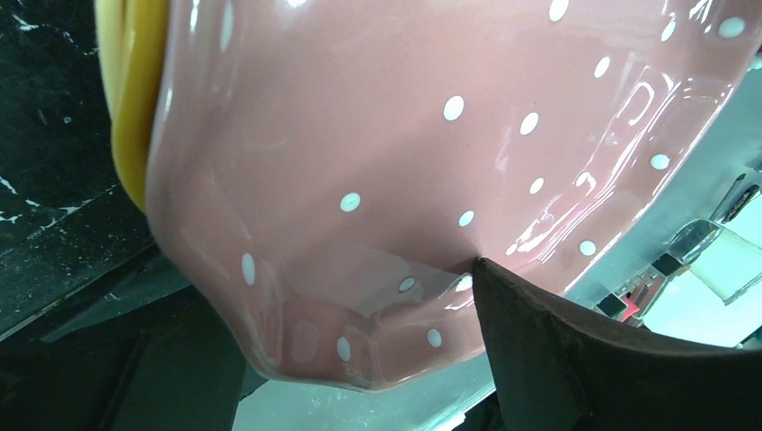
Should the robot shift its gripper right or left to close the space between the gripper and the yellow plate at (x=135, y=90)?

Left

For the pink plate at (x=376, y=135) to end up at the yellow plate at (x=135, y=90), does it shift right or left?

Left

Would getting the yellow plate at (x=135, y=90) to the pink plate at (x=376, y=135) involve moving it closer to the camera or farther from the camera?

Farther

